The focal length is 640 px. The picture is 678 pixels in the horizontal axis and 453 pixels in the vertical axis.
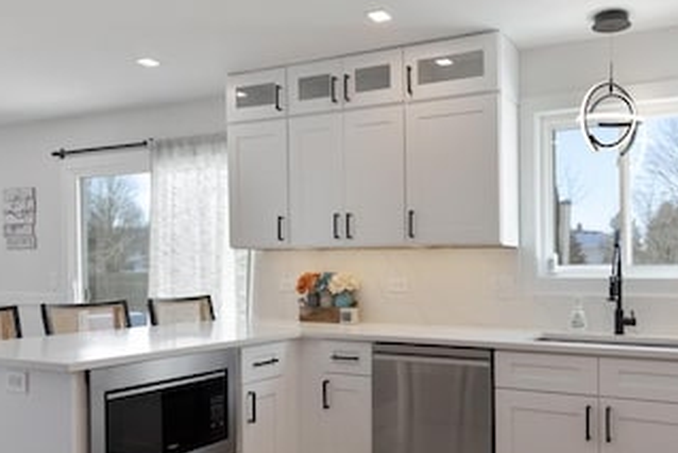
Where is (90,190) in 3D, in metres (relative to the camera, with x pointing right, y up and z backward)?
(-1.94, 0.26, -5.51)

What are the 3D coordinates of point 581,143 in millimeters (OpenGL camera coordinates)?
(1317, 447, -3360)

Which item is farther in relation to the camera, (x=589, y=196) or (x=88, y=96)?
(x=88, y=96)

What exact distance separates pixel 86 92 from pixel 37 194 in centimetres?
135

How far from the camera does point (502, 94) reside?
10.7ft

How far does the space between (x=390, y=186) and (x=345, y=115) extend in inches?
19.8

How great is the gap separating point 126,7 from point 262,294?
189 cm

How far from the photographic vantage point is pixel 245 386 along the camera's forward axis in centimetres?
299

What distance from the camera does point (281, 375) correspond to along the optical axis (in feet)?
10.6

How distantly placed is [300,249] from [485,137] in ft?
4.69

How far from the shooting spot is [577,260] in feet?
10.9

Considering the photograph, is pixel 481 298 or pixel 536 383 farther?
pixel 481 298

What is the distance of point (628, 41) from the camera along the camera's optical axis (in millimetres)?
3213

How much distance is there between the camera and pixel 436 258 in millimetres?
3668

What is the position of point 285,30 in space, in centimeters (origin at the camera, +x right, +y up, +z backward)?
(-24, 98, -344)

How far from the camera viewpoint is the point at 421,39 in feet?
11.3

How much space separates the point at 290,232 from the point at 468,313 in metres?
1.16

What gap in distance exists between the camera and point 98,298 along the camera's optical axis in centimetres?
540

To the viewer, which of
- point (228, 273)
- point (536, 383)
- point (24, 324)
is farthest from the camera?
point (24, 324)

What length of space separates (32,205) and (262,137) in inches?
106

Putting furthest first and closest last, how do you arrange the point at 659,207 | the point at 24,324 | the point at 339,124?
1. the point at 24,324
2. the point at 339,124
3. the point at 659,207

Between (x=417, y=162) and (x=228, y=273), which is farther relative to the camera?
(x=228, y=273)

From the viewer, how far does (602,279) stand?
3165 mm
